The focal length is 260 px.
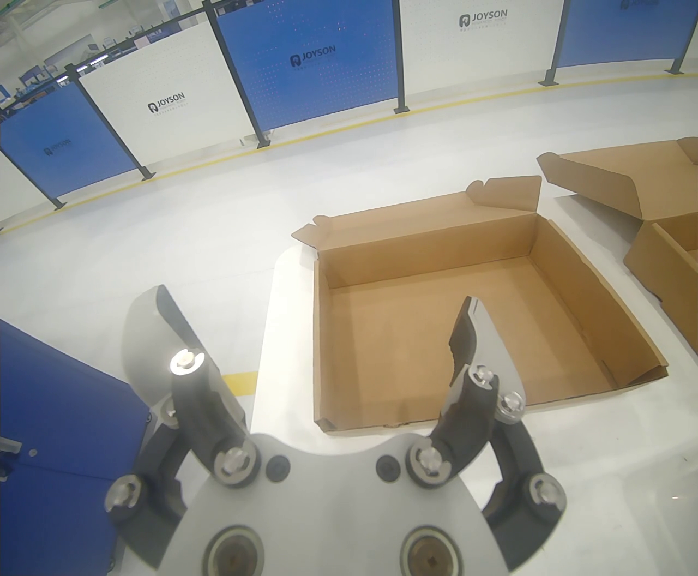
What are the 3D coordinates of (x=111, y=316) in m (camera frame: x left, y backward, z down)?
(1.460, -1.610, 0.189)

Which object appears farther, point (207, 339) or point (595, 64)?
point (595, 64)

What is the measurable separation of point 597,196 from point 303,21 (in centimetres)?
276.3

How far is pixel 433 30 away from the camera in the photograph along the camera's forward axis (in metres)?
2.123

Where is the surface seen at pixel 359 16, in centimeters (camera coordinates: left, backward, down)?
(-17.6, -202.8, -225.6)

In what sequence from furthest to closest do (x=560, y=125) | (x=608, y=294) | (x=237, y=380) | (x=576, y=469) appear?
(x=560, y=125)
(x=237, y=380)
(x=608, y=294)
(x=576, y=469)

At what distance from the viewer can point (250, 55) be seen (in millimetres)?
2230

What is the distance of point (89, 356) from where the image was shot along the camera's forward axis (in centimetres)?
143.3

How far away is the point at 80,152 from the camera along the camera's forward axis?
2.757 meters

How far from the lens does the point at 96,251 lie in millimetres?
2190

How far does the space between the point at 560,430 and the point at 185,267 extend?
2010 millimetres

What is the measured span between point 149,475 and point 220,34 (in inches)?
123.94

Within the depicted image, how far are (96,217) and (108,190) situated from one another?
728 millimetres

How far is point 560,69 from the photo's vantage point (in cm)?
237.3

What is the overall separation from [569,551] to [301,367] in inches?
12.07

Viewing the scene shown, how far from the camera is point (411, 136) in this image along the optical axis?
7.443 ft

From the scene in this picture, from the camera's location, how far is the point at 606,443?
225 mm

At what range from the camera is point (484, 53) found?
2.265 meters

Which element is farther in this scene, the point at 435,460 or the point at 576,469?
the point at 576,469

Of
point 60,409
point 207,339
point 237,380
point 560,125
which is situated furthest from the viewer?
point 560,125

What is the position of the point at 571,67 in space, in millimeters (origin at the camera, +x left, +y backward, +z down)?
(-2360, -2337, -2222)

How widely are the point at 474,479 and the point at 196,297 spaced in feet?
5.478
